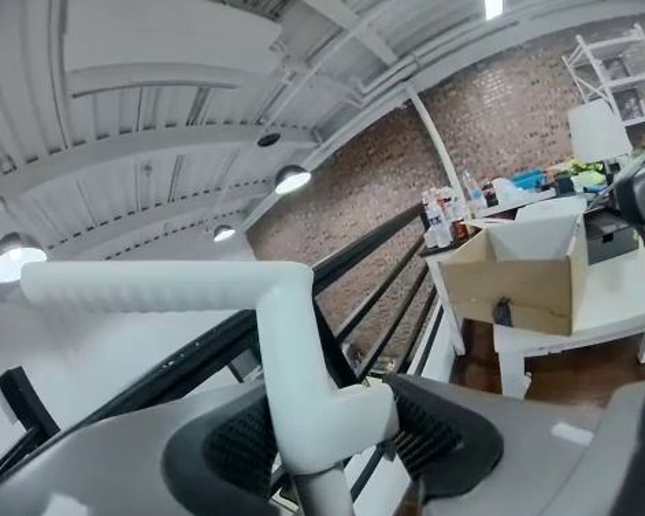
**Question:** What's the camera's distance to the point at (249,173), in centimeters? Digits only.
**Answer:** 419.7

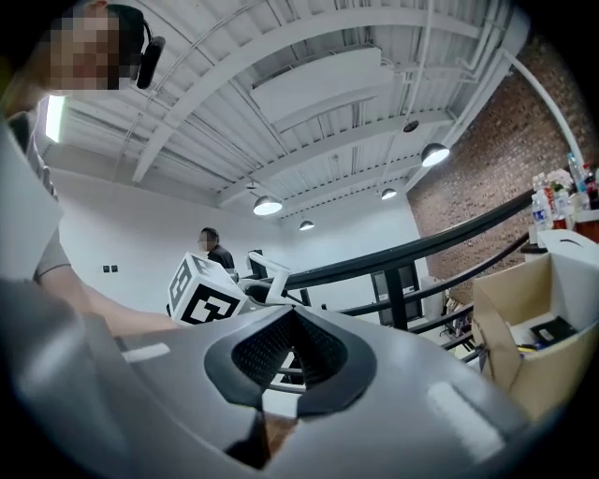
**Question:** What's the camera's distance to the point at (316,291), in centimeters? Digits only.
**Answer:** 556.1

